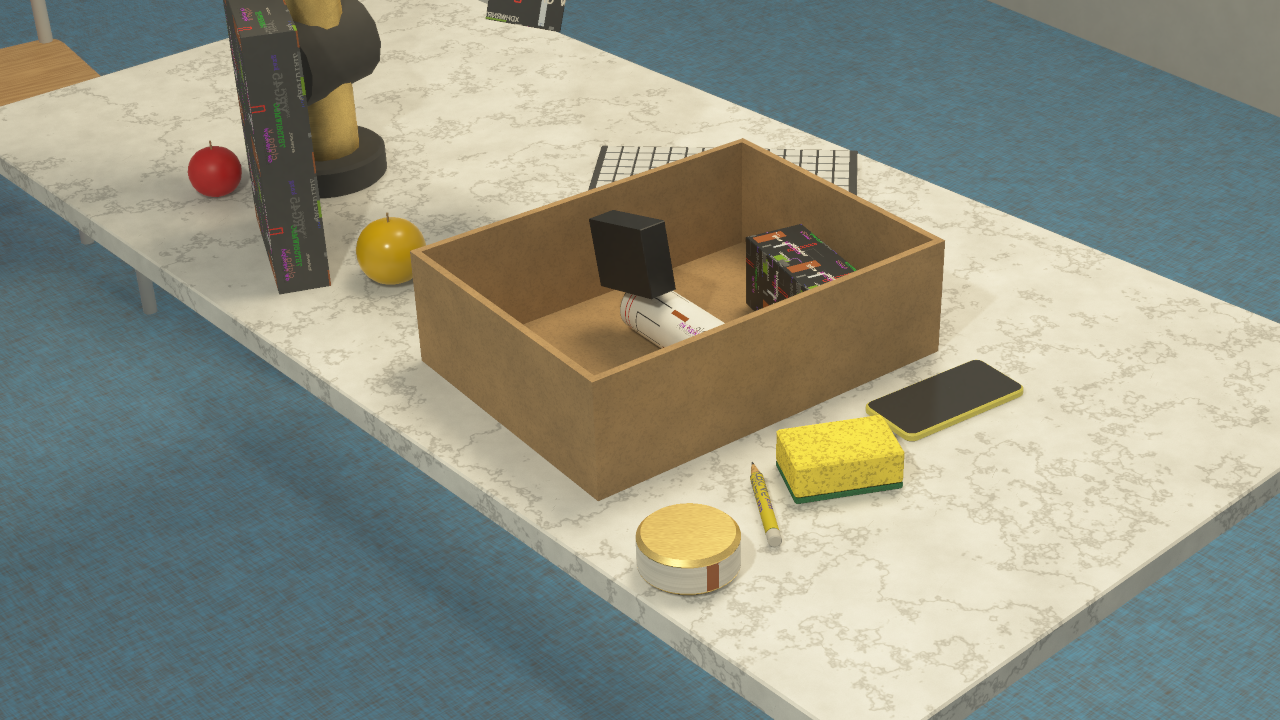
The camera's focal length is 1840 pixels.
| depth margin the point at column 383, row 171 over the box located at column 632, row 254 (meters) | 0.4 |
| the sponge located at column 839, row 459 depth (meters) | 1.6 |
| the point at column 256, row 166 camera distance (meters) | 1.9 |
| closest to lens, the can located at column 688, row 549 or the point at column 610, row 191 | can located at column 688, row 549 |
